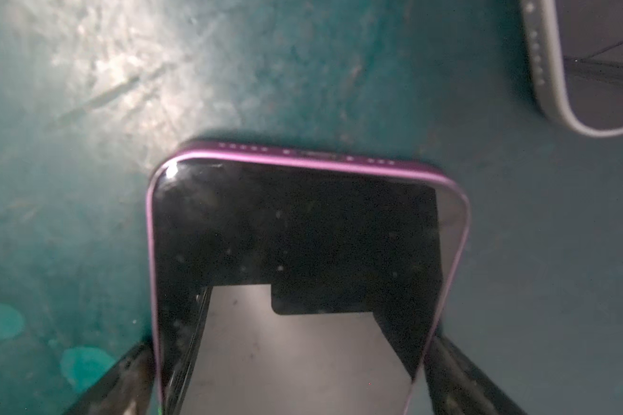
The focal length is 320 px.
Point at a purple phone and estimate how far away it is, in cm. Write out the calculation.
Position in the image: (305, 249)
Edges: (152, 305), (442, 305)
Apparent span = 442 - 152 = 290 px
Physical span ~ 7.6 cm
Depth = focal length * physical span / apparent span = 320 * 7.6 / 290 = 8.4 cm
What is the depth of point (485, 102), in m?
0.069
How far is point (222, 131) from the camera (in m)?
0.071
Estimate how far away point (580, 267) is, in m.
0.085
